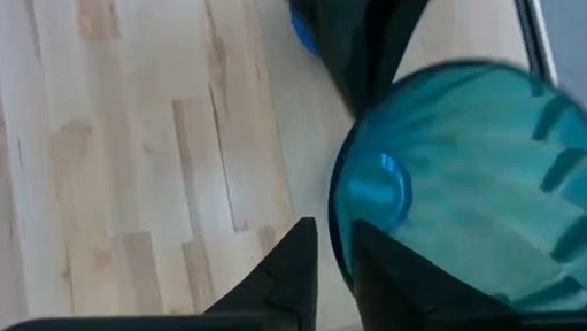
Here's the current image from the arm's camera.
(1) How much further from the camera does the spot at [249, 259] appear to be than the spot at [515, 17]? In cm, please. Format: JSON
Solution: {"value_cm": 12.1}
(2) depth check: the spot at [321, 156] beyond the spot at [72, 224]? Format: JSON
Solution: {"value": false}
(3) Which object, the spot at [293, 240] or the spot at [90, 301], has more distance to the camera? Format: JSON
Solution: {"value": "spot at [90, 301]"}
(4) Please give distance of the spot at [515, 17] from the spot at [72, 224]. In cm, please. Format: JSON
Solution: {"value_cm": 45.7}
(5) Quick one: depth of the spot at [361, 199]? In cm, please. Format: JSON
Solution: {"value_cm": 12.9}
